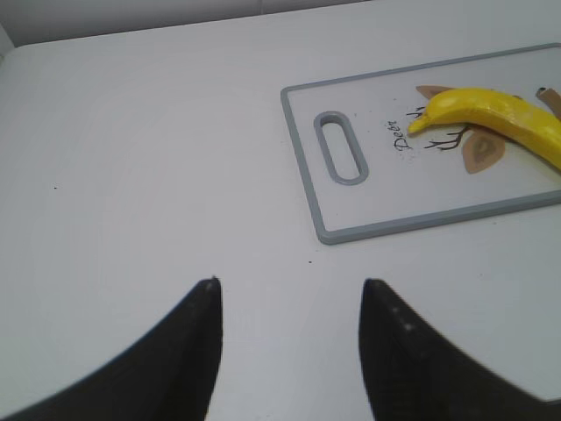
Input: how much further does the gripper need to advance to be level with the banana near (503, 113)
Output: 330 millimetres.
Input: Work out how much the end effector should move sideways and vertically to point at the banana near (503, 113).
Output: Right by 214 millimetres, then up by 1 millimetre.
